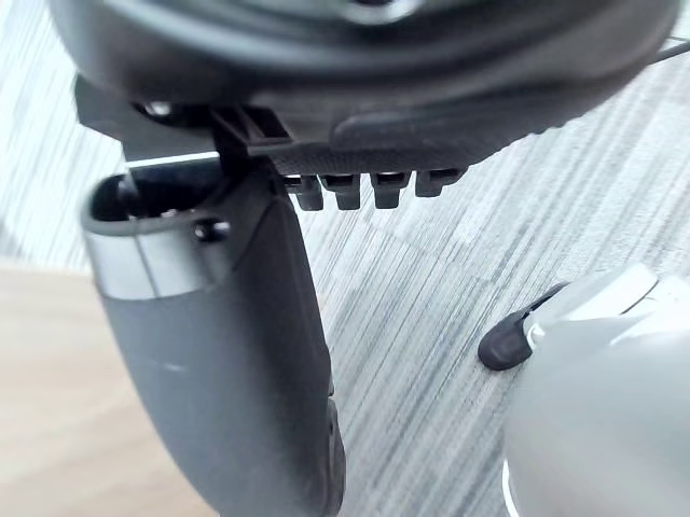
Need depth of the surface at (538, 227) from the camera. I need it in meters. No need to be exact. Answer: Around 0.56 meters
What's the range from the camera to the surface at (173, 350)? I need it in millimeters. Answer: Around 55 millimeters
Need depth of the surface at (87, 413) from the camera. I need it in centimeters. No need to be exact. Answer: Around 32 centimeters
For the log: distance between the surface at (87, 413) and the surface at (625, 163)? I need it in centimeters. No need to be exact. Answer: Around 79 centimeters
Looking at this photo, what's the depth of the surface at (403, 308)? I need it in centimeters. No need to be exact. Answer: Around 64 centimeters
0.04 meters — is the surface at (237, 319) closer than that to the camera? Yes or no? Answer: No
